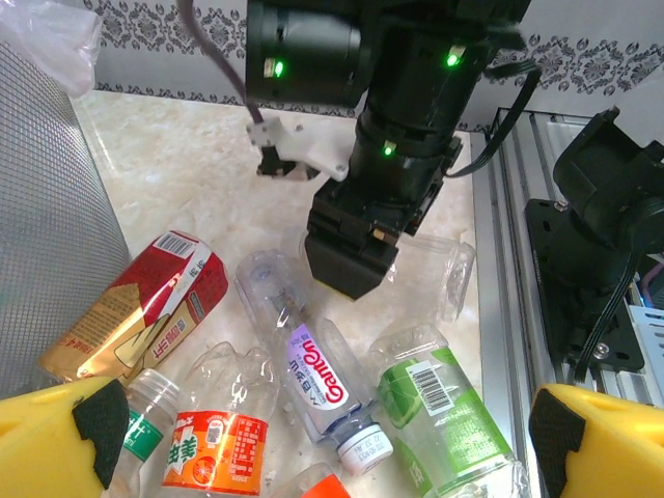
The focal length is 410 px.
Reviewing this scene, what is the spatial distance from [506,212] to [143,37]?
1.987ft

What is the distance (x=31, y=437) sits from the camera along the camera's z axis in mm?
66

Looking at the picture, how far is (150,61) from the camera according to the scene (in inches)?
26.44

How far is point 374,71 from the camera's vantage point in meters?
0.21

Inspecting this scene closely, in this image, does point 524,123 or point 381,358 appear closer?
point 381,358

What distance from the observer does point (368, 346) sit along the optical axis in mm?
341

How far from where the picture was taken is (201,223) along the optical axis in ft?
1.44

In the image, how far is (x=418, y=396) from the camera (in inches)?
9.98

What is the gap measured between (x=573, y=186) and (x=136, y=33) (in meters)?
0.66

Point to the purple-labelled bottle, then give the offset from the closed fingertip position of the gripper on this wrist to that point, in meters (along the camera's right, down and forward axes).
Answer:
[311,374], offset (-0.009, 0.045, 0.173)

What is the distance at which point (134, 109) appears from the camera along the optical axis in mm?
602

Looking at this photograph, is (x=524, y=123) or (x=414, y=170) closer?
(x=414, y=170)

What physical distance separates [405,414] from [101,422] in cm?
20.4

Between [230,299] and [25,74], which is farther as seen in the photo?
[230,299]

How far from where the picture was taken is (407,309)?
36.6 cm

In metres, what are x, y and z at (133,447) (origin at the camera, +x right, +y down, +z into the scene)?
(-0.117, 0.119, 0.247)

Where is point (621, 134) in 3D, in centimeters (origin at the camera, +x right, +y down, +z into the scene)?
(20.6, -8.2, 28.0)

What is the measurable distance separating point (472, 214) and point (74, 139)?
0.38 m
